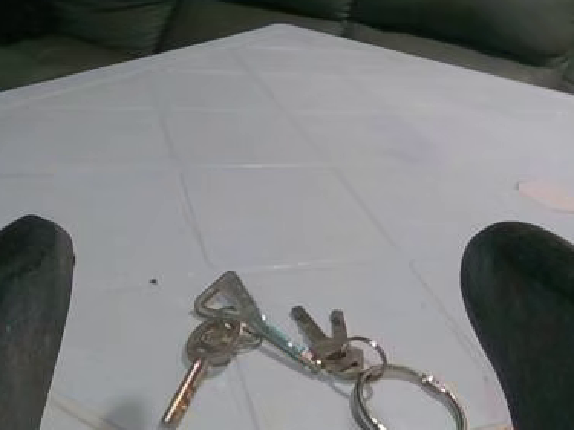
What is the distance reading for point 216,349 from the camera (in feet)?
0.802

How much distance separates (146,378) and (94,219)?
4.59 inches

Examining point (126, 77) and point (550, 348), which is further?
point (126, 77)

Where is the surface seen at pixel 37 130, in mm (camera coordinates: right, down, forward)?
(-167, -56, 403)

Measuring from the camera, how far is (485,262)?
0.099 m

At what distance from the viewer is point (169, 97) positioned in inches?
20.38

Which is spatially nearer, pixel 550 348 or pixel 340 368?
pixel 550 348

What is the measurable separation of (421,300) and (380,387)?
0.075m

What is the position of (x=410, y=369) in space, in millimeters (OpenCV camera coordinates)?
(49, 63, 262)

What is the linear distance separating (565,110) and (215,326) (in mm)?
629

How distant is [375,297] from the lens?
1.005 feet

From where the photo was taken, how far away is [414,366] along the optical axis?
0.266 m

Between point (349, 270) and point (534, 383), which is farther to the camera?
point (349, 270)

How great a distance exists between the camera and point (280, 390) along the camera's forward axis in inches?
9.35

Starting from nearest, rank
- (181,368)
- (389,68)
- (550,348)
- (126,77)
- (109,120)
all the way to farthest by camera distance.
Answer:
(550,348), (181,368), (109,120), (126,77), (389,68)

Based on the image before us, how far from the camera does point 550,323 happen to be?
83 millimetres

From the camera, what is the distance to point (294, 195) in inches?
15.47

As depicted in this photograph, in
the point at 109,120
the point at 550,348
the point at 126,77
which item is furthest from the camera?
the point at 126,77

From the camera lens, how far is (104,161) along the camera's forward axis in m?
0.382

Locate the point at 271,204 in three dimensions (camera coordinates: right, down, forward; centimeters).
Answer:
(-1.0, -0.7, 37.5)

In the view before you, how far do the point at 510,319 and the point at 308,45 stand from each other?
2.472 feet

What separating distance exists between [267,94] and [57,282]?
50.4 cm

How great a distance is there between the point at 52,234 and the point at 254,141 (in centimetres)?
37.5
